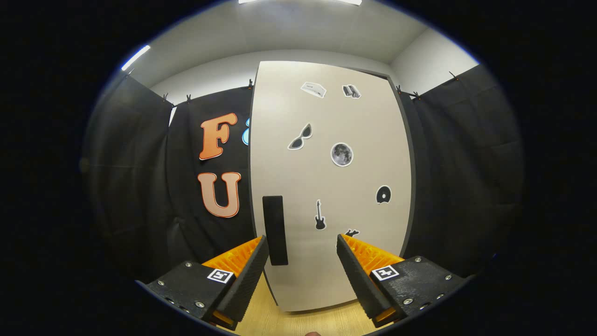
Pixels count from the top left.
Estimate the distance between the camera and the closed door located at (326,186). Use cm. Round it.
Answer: Roughly 29 centimeters.
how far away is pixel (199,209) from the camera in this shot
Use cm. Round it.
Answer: 78 centimeters or so.
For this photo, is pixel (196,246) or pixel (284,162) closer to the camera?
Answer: I'd say pixel (284,162).
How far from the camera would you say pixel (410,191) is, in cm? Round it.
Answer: I'd estimate 30 centimeters.
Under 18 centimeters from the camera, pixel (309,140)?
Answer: no
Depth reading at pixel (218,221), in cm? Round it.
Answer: 78 centimeters or so.
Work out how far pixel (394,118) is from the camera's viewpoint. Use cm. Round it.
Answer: It's about 31 centimeters away.
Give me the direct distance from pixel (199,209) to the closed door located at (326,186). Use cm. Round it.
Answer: roughly 88 centimeters
